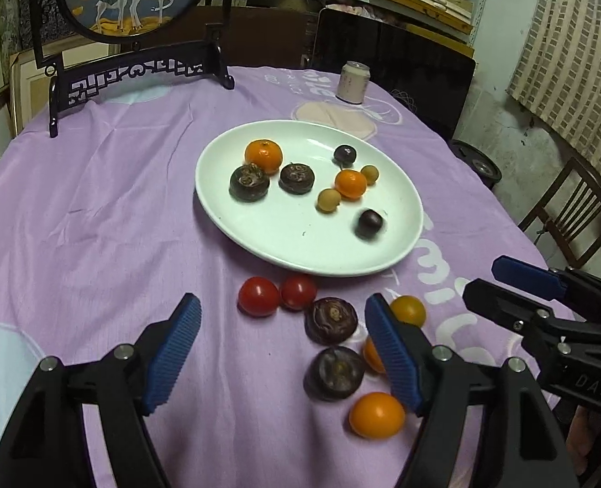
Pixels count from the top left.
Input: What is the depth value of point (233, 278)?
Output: Approx. 23.4 centimetres.
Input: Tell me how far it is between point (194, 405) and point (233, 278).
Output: Approx. 11.1 centimetres.
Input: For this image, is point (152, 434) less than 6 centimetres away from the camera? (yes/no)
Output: No.
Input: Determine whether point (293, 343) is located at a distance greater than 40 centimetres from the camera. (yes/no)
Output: No.
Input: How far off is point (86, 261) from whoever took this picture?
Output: Approx. 20.3 centimetres.
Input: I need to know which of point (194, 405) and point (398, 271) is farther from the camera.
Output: Point (398, 271).
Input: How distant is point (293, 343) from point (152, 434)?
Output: Approx. 12.9 centimetres.
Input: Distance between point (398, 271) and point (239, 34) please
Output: Approx. 119.3 centimetres.
